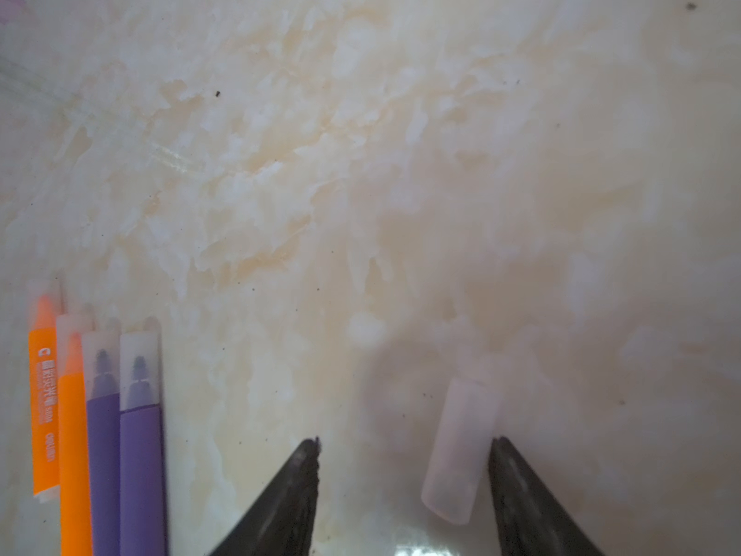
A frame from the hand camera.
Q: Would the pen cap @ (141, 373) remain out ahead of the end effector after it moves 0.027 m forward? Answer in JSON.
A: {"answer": true}
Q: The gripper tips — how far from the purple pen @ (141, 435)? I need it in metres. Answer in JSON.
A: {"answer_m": 0.140}
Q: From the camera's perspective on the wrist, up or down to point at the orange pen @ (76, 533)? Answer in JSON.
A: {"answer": "down"}
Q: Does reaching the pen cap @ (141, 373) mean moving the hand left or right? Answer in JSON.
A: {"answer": "left"}
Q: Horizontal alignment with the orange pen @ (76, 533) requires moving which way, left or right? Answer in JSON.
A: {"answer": "left"}
